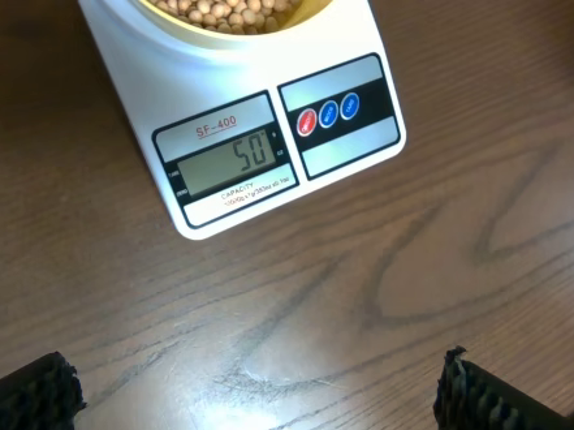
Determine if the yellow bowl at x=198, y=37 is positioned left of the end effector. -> yes
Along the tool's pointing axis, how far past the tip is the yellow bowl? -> 130 mm
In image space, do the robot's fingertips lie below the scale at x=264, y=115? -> yes
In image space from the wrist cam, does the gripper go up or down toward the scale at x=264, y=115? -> up
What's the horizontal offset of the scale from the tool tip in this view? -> right: 2 mm
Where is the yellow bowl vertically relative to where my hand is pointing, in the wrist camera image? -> up: 69 mm
